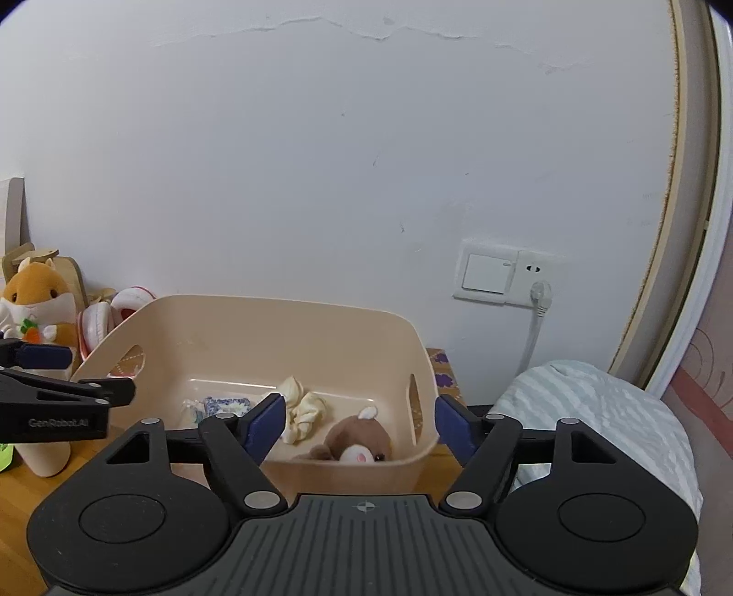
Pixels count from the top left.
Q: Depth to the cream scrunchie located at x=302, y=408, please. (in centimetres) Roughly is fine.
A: About 33 cm
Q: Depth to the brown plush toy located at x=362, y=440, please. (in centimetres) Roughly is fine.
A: About 26 cm
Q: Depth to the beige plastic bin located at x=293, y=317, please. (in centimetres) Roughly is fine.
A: About 36 cm
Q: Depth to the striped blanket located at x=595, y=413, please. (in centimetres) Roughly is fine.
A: About 32 cm
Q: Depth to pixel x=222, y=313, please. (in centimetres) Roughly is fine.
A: About 36 cm
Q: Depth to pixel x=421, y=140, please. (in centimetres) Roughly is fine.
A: About 38 cm
